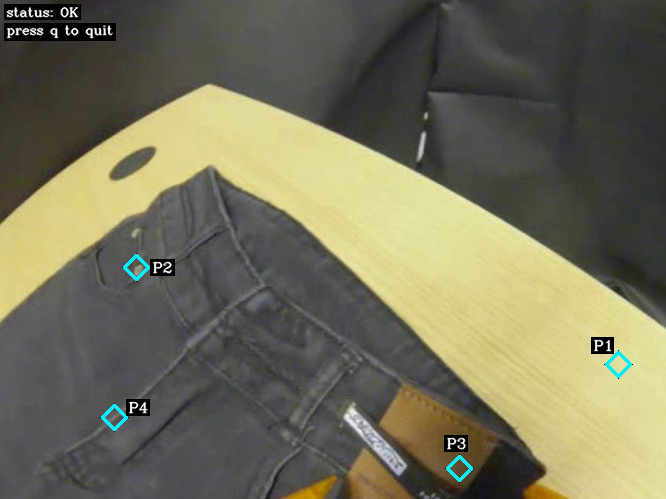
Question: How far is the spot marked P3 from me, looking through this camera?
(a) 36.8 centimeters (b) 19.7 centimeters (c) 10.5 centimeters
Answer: c

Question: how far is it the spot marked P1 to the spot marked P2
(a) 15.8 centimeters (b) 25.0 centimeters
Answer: b

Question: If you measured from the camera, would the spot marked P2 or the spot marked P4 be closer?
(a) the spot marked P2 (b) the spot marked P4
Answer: b

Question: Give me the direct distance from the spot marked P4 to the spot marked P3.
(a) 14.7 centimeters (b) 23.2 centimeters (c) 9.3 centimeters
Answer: a

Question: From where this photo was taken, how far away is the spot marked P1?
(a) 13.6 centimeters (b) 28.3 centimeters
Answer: a

